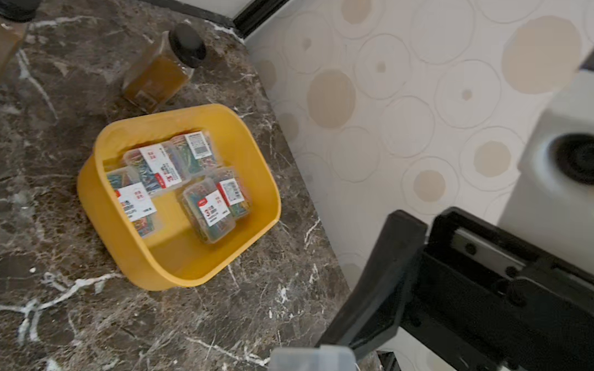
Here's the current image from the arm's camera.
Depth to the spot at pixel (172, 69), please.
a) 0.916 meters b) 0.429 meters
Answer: b
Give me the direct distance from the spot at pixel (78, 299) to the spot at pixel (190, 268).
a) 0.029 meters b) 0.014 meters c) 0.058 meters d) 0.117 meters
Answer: d
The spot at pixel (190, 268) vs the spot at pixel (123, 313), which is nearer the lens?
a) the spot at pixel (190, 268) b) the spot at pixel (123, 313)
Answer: b
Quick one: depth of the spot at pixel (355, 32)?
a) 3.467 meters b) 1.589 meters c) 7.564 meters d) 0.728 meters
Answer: d
